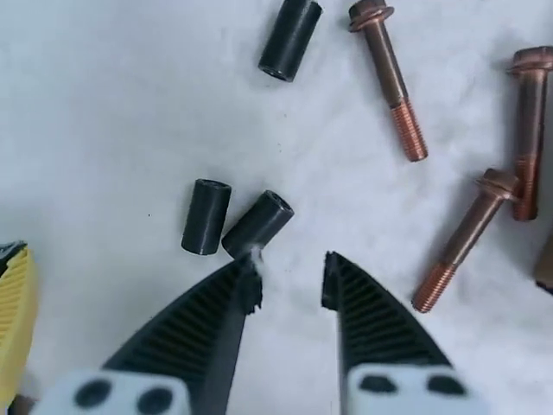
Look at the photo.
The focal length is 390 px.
(1) How much distance separates the camera from the spot at x=342, y=86?
Solution: Somewhere near 18.6 cm.
(2) What's the spatial distance between the sleeve at pixel x=257, y=225 and the table at pixel x=104, y=104?
Solution: Approximately 10.0 cm.
(3) depth check: the spot at x=364, y=332 vs the table at pixel x=104, y=104, which is farther
Solution: Probably the table at pixel x=104, y=104.
